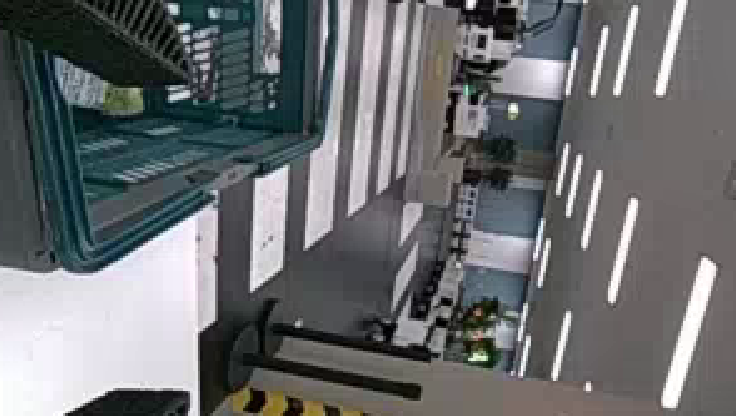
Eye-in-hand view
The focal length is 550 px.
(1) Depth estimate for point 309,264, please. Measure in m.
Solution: 3.496 m
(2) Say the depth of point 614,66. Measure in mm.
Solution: 8482 mm
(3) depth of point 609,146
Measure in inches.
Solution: 311.3 in
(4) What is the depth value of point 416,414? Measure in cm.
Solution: 258.6 cm
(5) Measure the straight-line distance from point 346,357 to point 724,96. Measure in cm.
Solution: 345.3 cm
